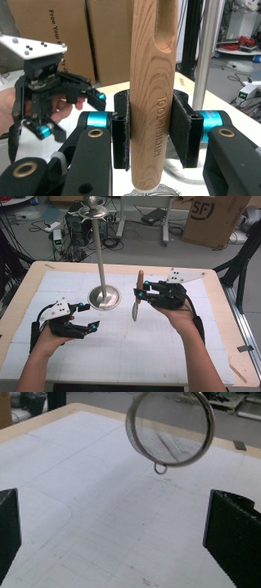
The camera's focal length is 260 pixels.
(1) Say how far the point at x=89, y=535 is from the point at x=111, y=517. In cm, please. Leave out the unit.
Solution: 4.4
(2) From the camera, how far is the point at x=13, y=395? In cm, please. Leave out the unit.
Solution: 226.5
(3) What distance is the point at x=208, y=398 from the camera at? In cm, please. Leave out the unit.
Solution: 310.2
